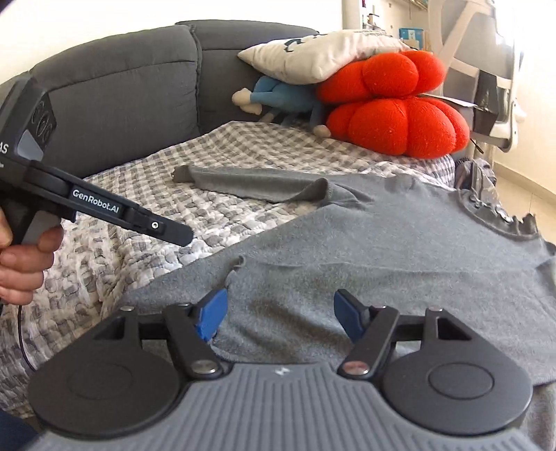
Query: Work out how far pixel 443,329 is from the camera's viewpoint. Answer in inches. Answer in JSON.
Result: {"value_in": 2.9}
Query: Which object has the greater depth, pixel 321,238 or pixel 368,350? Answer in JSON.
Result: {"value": "pixel 321,238"}
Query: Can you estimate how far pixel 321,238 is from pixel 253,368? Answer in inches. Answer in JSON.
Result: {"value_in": 7.7}
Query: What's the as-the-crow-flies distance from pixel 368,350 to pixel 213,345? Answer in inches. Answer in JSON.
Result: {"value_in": 4.5}
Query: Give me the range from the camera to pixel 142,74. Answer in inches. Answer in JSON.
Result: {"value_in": 20.8}
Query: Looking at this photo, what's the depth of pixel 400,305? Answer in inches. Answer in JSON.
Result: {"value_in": 6.6}
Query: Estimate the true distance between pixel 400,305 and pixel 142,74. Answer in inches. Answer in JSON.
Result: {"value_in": 29.5}
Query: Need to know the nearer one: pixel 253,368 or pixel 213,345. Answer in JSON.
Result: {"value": "pixel 253,368"}
